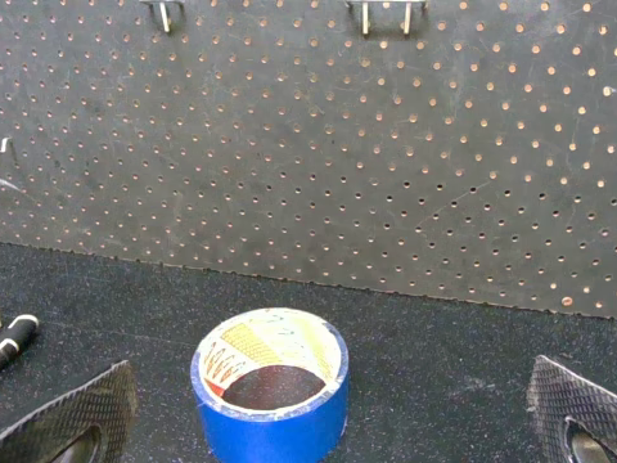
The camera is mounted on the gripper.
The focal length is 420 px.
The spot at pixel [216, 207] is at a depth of 39.2cm.
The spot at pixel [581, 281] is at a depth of 33.0cm.
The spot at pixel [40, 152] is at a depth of 41.5cm.
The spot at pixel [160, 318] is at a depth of 36.2cm.
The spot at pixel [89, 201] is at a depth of 42.5cm.
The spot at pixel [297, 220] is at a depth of 37.5cm.
